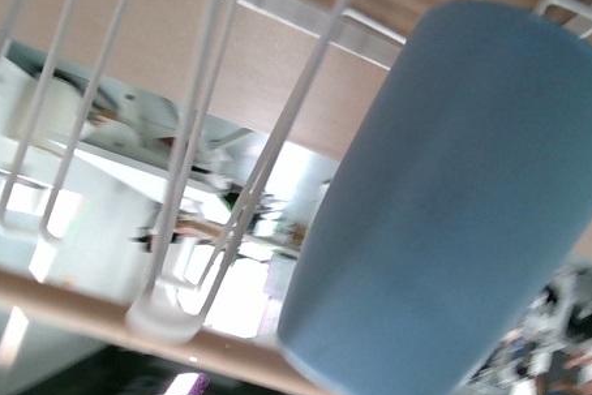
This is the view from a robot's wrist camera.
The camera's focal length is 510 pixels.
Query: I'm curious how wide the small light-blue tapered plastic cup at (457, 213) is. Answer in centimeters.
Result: About 7 centimeters.
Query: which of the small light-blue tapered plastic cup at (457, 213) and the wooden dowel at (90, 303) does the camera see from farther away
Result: My answer is the wooden dowel.
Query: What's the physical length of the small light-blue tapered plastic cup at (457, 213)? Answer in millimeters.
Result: About 109 millimeters.
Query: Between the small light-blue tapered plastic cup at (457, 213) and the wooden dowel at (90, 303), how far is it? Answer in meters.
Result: Roughly 0.13 meters in a straight line.
